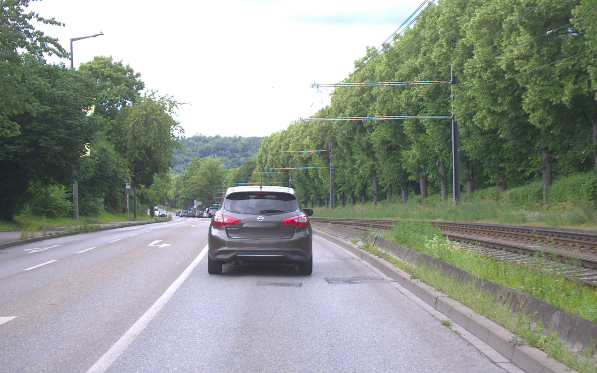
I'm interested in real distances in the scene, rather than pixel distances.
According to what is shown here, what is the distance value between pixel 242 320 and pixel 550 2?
31.1 metres

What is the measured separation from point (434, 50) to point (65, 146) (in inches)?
1114

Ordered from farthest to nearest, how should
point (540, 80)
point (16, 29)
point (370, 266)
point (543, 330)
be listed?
point (540, 80) > point (16, 29) > point (370, 266) > point (543, 330)

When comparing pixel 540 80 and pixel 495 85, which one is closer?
pixel 540 80

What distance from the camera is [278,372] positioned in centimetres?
858

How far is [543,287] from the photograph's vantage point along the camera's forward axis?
11502mm

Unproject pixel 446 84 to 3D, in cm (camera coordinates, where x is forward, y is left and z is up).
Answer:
(6519, -914, 601)

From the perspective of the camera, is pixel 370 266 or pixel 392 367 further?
pixel 370 266

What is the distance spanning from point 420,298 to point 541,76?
30.0 meters

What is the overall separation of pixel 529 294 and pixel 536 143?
137 ft

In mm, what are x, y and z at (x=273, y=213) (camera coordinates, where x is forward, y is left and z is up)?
(17205, 375, -490)

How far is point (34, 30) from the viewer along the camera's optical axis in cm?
3166

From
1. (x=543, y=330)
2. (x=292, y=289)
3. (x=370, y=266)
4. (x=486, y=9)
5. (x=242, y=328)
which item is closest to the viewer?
(x=543, y=330)

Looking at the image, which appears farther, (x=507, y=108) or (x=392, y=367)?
(x=507, y=108)

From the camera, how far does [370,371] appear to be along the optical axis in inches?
341

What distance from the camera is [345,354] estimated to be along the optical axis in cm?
960

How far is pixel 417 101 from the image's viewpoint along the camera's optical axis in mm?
70813

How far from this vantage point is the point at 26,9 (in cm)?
3179

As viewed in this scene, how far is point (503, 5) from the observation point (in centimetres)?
4852

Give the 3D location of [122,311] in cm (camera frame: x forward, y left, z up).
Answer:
(1238, 203, -149)

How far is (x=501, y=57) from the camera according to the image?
48.3 m

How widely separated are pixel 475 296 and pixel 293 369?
13.5ft

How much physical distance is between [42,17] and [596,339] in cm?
2674
